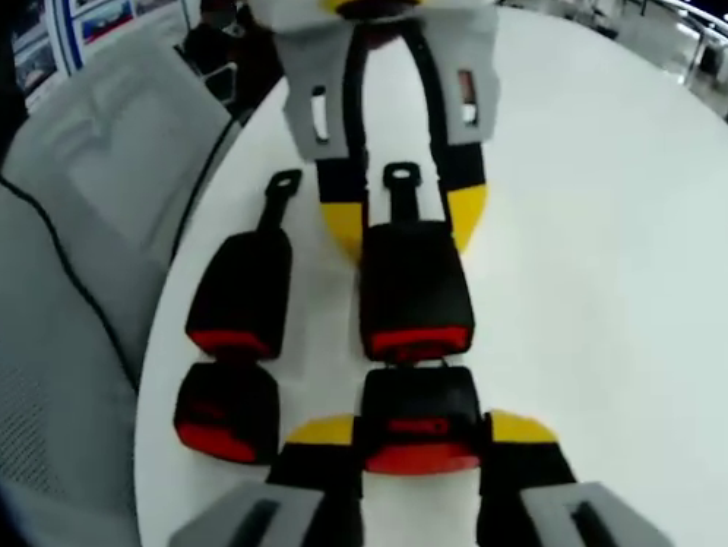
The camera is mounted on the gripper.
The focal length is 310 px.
- depth at the spot at (293,163): 25.9 cm.
- the spot at (374,180) distance from viewpoint: 22.8 cm.
- farther from viewpoint the spot at (338,386) vs the spot at (570,173): The spot at (570,173).
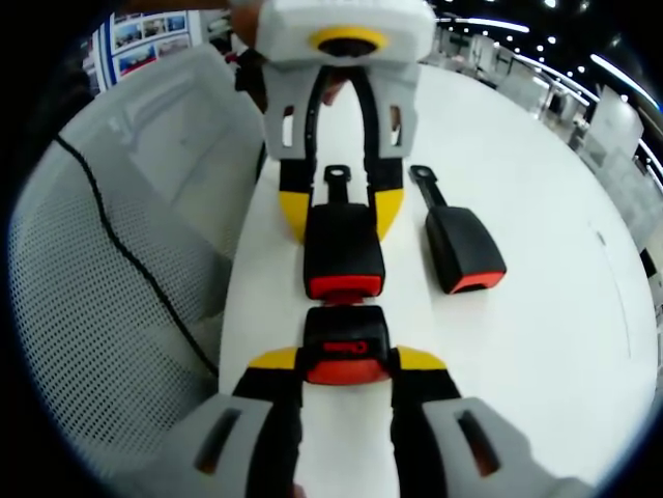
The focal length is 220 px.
- depth at the spot at (233,97): 20.7 cm.
- the spot at (421,338) distance from viewpoint: 13.4 cm.
- farther from viewpoint the spot at (376,427) vs the spot at (429,414): The spot at (376,427).
